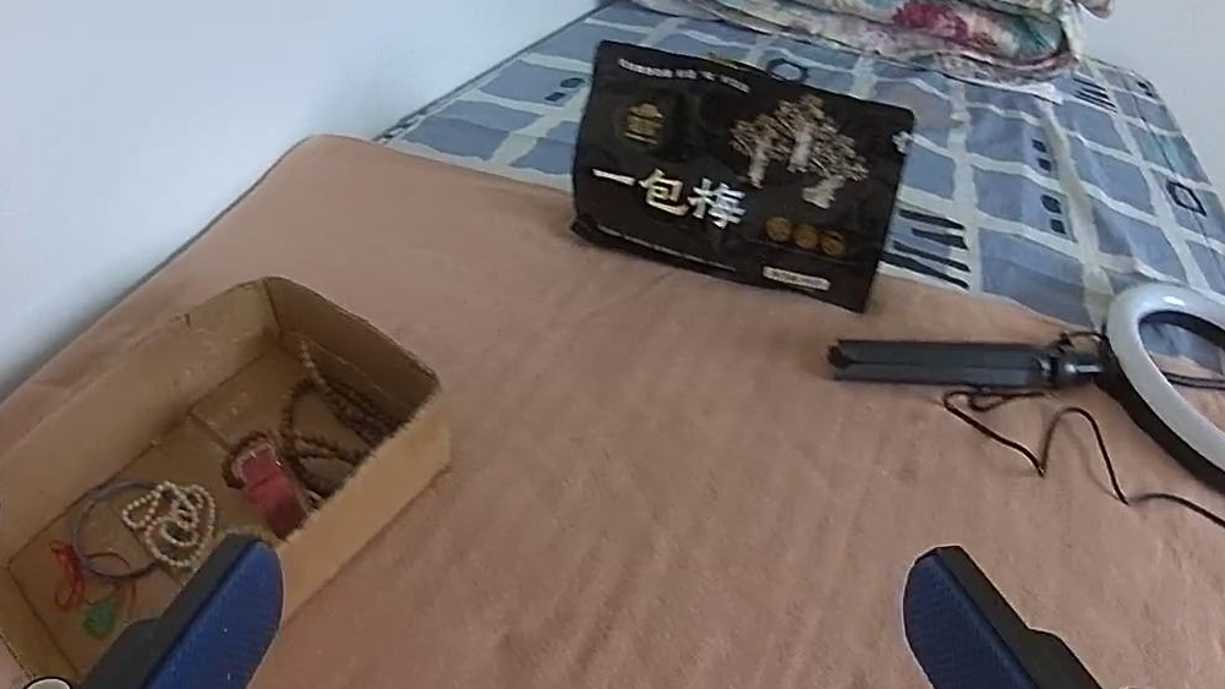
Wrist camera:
Prompt: Judging by the photo, is the black snack bag @ (726, 170) more to the left or more to the right than the shallow cardboard box @ (215, 375)?
Response: right

Prompt: Image-space vertical direction of the black snack bag @ (726, 170) relative to the shallow cardboard box @ (215, 375): up or down?
Response: up

Prompt: Assess: is the black snack bag @ (726, 170) narrow enough for a finger spread of 90 mm? Yes or no?
Response: no

